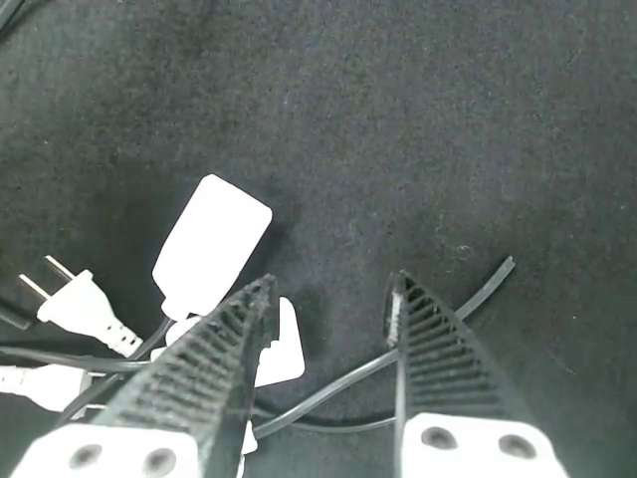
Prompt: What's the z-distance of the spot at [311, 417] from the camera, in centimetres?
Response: Depth: 18.8 centimetres.

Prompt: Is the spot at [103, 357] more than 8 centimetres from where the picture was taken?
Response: yes

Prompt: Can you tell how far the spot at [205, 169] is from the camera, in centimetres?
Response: It's 19.4 centimetres away.

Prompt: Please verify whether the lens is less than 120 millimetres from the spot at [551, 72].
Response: no

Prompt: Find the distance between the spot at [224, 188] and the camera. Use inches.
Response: Roughly 7.0 inches from the viewpoint.

